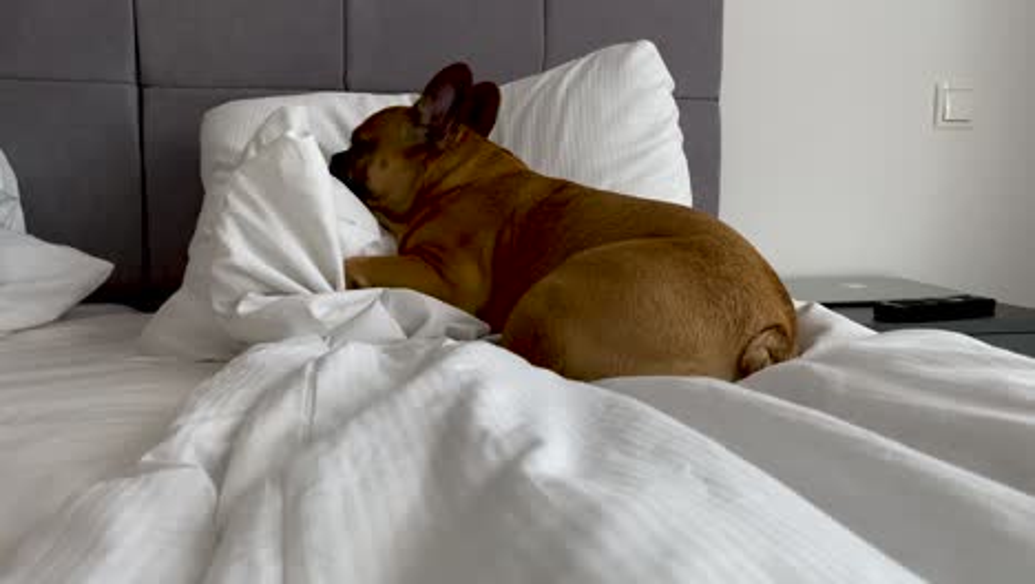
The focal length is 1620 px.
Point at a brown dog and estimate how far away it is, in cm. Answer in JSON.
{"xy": [556, 251], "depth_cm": 179.8}
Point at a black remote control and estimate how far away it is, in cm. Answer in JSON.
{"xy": [934, 310], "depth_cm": 209.5}
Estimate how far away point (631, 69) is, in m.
1.986
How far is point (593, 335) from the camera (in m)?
1.569
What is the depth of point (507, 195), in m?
1.891
